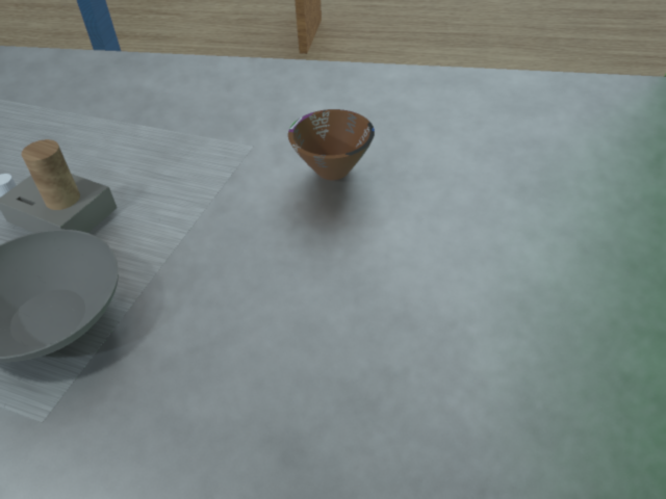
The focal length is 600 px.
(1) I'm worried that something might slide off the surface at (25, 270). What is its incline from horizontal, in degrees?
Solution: 40
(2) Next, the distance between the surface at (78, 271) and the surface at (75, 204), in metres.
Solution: 0.073
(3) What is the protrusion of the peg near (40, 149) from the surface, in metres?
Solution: 0.054
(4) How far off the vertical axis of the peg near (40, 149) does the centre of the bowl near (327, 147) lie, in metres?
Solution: 0.250
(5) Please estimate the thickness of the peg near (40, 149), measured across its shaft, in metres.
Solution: 0.030
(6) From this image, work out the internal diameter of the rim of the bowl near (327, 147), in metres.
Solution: 0.073
